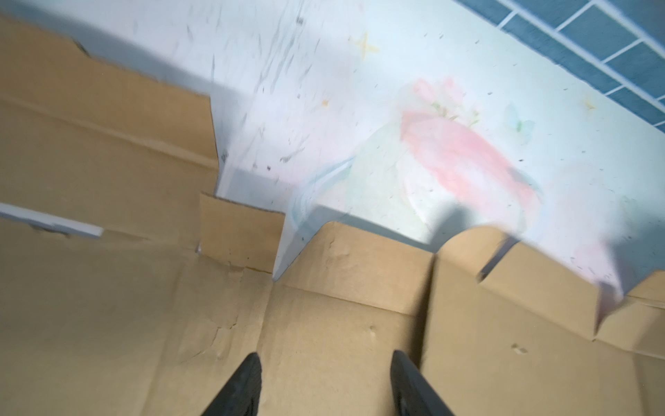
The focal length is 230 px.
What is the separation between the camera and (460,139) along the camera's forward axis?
234 millimetres

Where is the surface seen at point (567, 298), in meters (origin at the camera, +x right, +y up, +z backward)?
(0.241, -0.065, -0.229)

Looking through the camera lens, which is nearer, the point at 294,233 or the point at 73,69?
the point at 73,69

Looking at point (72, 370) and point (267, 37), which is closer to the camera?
point (72, 370)

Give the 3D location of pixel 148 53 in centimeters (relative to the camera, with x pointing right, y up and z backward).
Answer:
(-12.2, 11.3, -16.2)

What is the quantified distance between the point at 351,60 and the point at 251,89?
0.10 metres

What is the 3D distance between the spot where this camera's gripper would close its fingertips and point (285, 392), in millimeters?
73

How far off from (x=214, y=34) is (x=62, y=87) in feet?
0.35

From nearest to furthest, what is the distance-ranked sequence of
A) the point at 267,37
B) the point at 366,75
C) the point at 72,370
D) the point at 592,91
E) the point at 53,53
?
the point at 53,53 → the point at 72,370 → the point at 267,37 → the point at 366,75 → the point at 592,91

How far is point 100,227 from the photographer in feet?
0.45

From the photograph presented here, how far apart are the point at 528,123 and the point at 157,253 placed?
1.261 feet

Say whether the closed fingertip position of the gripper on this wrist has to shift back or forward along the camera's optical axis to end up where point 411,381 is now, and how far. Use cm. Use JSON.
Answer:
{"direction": "back", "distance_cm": 2.0}

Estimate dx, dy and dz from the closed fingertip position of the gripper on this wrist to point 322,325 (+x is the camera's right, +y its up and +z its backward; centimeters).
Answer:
(0.0, -1.2, -6.5)

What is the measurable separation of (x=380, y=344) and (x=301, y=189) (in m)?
0.12

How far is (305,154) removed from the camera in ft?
0.60

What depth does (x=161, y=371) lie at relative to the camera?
0.432 ft

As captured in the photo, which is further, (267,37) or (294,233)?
(267,37)

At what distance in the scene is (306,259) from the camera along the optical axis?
16.0 centimetres

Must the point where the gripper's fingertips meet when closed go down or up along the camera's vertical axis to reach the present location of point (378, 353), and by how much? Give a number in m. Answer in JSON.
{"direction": "down", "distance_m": 0.033}

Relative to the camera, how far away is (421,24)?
24.8 cm

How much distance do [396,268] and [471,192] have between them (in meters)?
0.12

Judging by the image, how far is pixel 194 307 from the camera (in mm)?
141

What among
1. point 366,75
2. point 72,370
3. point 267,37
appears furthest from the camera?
point 366,75

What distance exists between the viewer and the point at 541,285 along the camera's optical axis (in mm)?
220

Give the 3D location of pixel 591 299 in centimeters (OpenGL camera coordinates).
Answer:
(27.7, -6.9, -24.0)

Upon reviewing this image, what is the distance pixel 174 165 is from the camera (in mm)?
151

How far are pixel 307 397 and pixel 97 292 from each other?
13.6 centimetres
